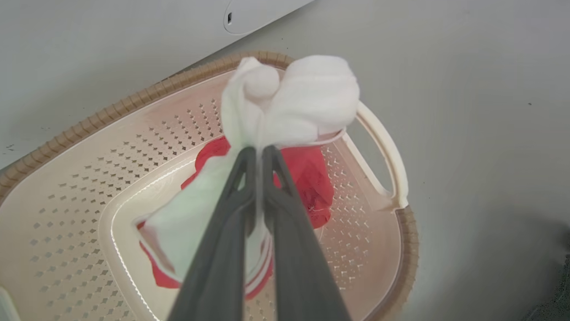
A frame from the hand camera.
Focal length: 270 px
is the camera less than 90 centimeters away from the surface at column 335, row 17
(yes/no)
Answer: yes
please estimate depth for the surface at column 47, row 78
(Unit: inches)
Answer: 8.2 inches
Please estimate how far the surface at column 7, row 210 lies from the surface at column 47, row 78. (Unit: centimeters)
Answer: 11.0 centimeters
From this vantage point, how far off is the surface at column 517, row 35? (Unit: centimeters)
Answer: 45.9 centimeters
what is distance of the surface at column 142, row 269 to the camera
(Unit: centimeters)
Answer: 31.8 centimeters
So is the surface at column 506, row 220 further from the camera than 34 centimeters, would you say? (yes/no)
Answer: yes
